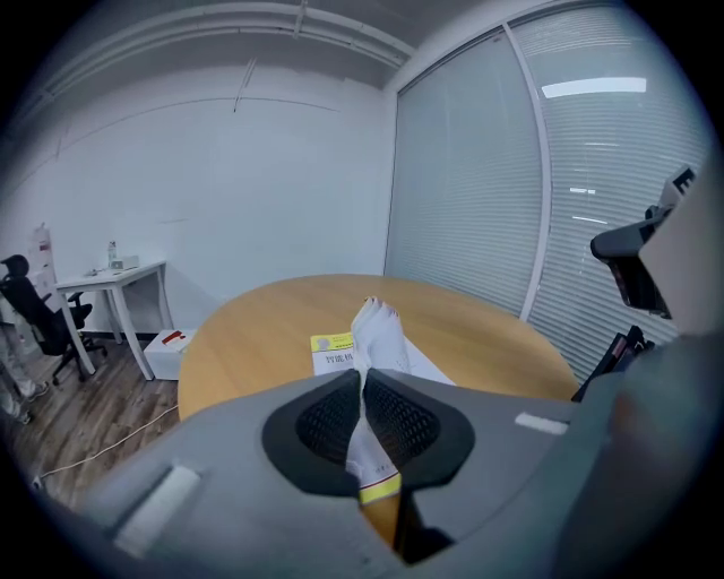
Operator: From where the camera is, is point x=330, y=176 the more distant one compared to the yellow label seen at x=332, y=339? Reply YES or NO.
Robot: YES
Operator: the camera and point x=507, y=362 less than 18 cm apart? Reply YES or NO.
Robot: NO
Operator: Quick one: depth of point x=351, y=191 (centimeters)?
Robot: 146.2 cm
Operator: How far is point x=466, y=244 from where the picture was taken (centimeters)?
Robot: 81.4 cm
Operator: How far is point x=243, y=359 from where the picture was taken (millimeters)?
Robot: 245 mm
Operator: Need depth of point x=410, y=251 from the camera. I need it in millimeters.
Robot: 1217 mm
